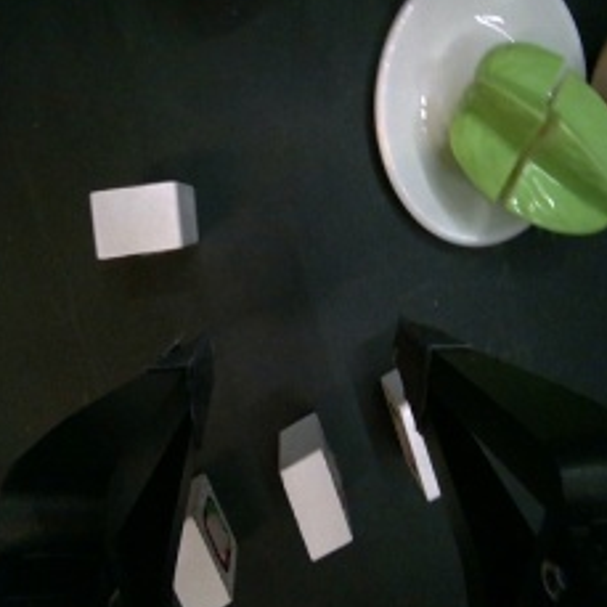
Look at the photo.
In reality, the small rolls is 0.023 metres wide.
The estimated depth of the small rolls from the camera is 0.183 metres.
